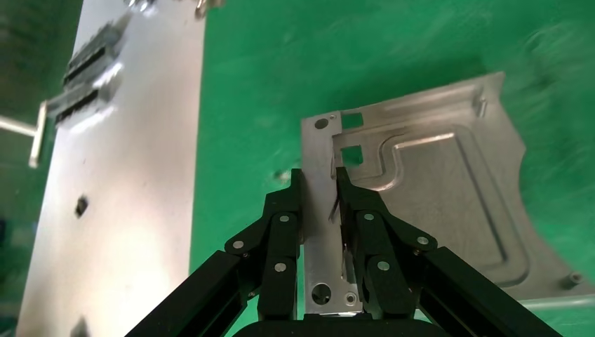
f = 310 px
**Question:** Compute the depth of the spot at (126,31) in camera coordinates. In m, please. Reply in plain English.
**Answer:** Depth: 0.547 meters.

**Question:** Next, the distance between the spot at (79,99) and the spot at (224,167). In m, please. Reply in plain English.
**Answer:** Estimated: 0.463 meters.

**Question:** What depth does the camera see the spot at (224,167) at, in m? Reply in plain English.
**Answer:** Estimated at 0.247 meters.

